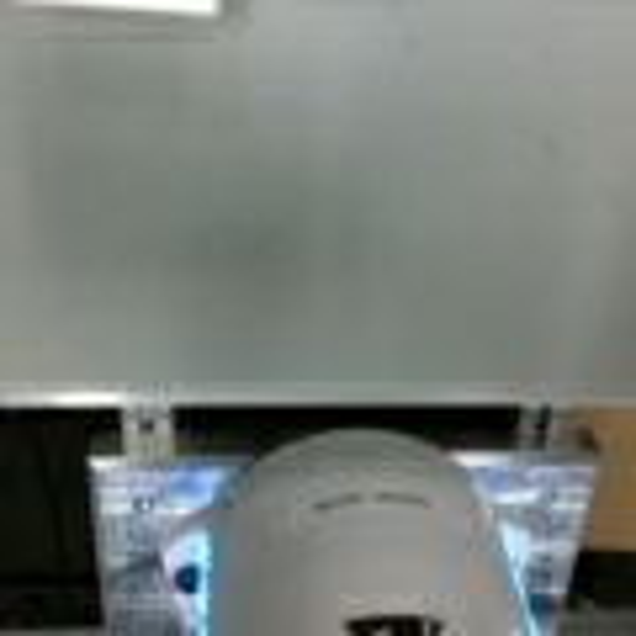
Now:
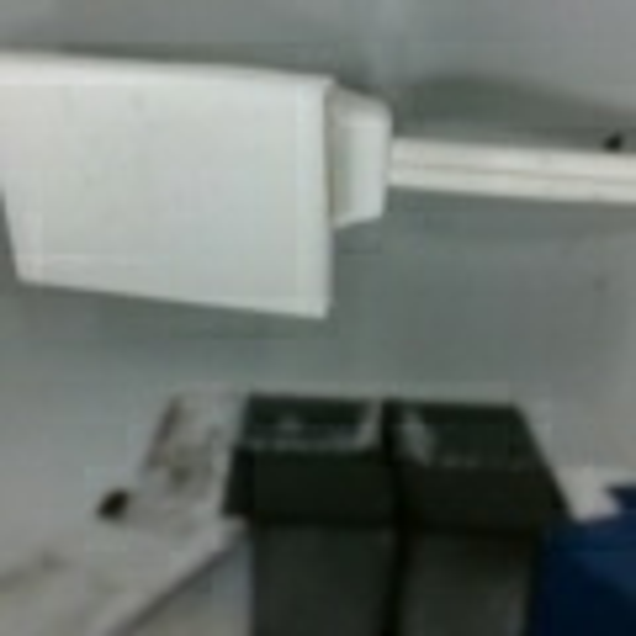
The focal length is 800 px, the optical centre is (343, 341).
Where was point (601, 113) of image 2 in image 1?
out of view
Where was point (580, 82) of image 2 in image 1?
out of view
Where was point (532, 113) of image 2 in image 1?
out of view
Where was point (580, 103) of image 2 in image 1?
out of view
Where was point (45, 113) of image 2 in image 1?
out of view
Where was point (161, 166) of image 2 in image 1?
out of view
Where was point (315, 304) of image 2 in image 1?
[212, 9]
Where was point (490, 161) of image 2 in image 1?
out of view
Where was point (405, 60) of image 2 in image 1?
out of view
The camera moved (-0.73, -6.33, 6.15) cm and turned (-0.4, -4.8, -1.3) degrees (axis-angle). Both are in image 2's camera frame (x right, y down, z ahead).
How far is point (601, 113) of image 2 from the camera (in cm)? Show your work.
Match in image 1: out of view, so can't triangulate
Estimated depth ≈ 11.8 cm
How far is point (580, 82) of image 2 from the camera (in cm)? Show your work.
Match in image 1: out of view, so can't triangulate
Estimated depth ≈ 11.6 cm
